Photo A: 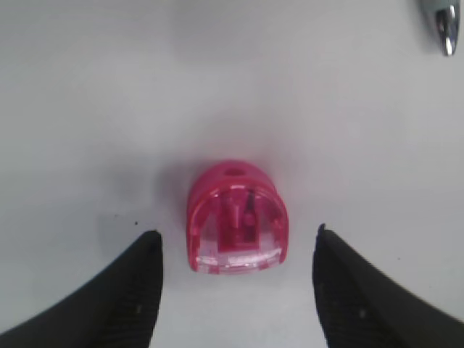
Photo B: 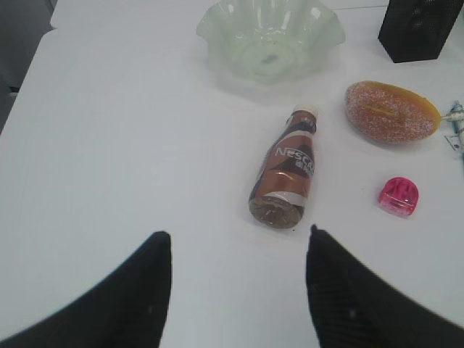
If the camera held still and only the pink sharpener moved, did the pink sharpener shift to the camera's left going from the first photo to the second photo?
No.

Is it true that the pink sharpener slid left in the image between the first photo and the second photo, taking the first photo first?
No.

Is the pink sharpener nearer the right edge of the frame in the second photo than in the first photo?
Yes.

